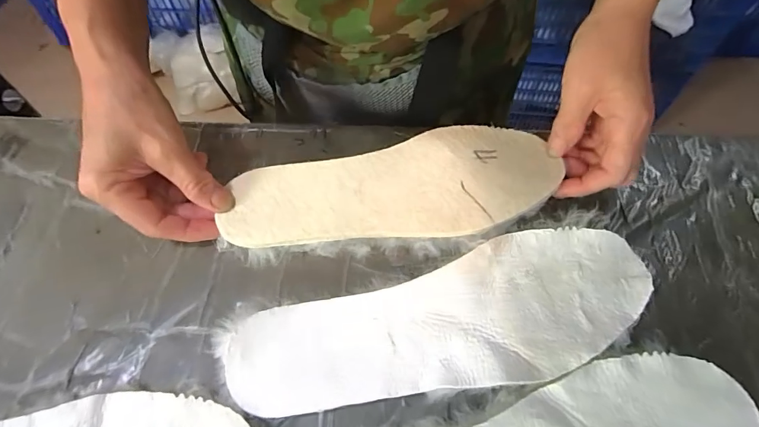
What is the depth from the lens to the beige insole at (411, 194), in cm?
28.7
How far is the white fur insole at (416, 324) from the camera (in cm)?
23.8
